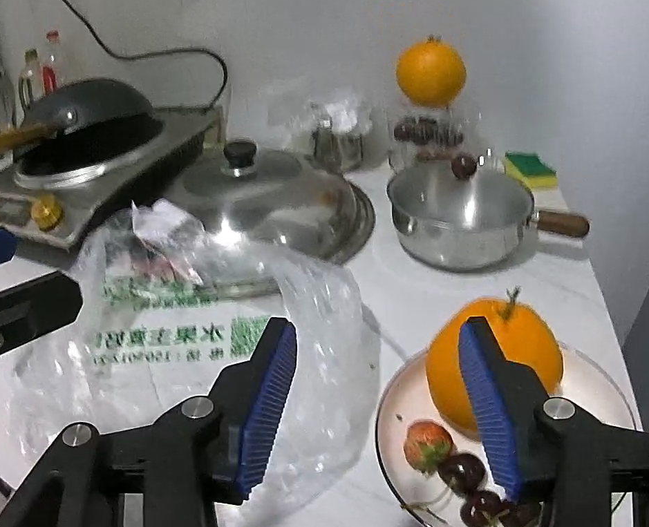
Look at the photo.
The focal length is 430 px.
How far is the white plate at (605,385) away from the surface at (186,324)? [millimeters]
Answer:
370 mm
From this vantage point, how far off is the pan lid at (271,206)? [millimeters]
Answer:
477 mm
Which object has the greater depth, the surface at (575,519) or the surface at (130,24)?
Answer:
the surface at (130,24)
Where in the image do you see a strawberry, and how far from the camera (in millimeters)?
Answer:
(428,444), 243 mm
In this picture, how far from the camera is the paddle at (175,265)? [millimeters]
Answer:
The camera can't see the paddle from here.
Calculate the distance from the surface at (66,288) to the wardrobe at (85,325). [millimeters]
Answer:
I can't tell, because I don't see any wardrobe.
